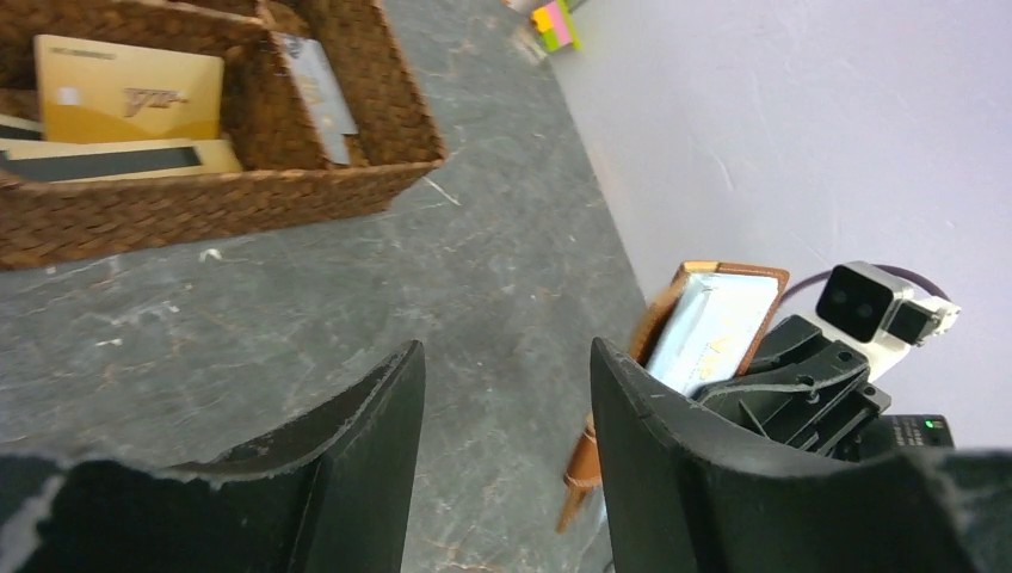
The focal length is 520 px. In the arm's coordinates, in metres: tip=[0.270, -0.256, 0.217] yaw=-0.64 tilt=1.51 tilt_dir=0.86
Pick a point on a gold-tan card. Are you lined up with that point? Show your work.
Gold-tan card: at (121, 92)
Going straight down, the gripper lands at: (219, 476)
Offset right in the image: about -0.115 m
Offset up in the image: about 0.168 m
Image right, in the arm's axes = (cos(yaw), sin(yaw)) = (cos(-0.64), sin(-0.64)) = (0.802, -0.597)
Image up, in the arm's axes = (-sin(yaw), cos(yaw)) = (0.597, 0.802)
Move = offset right * image right + offset up * image up = -0.115 * (0.802, -0.597) + 0.168 * (0.597, 0.802) = (0.008, 0.203) m
Goal = tip + move = (0.270, -0.256) + (0.008, 0.203) = (0.278, -0.053) m
Distance to move = sqrt(0.008^2 + 0.203^2) = 0.203 m
Lined up (within 0.02 m)? 0.203 >= 0.02, so no
